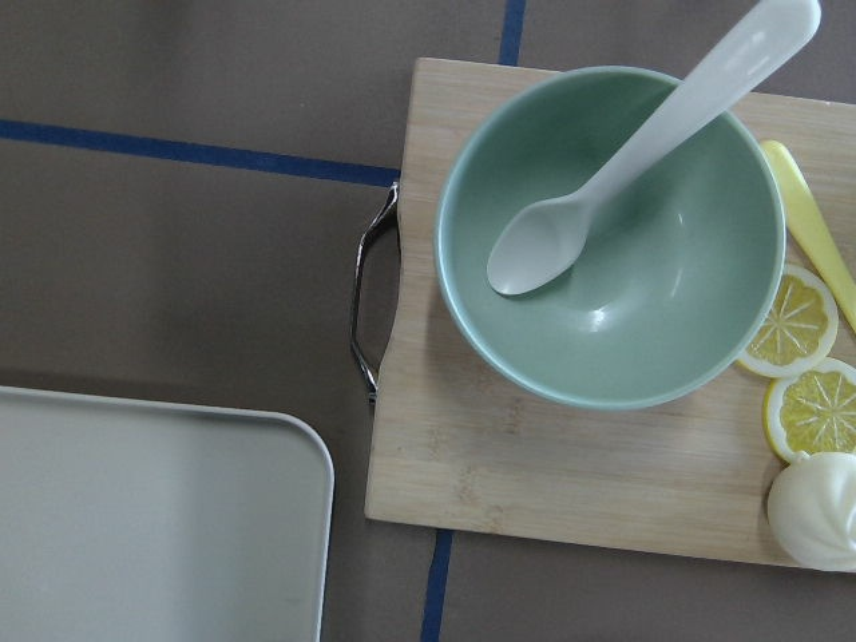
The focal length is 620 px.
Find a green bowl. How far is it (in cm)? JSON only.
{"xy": [666, 293], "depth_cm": 28.2}
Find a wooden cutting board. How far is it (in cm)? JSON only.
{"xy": [474, 454], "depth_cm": 31.9}
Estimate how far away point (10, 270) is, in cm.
33.1
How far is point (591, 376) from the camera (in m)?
0.263
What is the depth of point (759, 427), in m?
0.319
